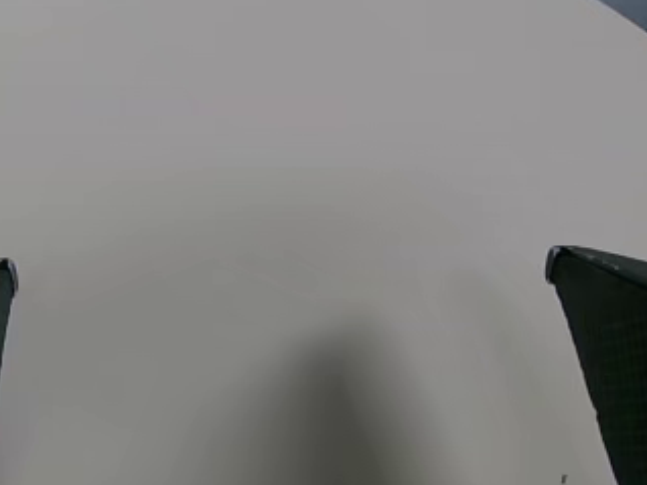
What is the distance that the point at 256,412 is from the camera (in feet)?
0.38

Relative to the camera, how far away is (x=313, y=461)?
0.373 ft

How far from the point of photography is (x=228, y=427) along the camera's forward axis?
0.368 feet

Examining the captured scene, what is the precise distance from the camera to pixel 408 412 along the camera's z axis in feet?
0.40

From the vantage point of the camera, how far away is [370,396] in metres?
0.12

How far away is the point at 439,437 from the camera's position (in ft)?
0.40

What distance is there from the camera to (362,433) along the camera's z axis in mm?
119

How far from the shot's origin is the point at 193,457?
0.11 meters

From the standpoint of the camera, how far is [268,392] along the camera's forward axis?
4.65 inches
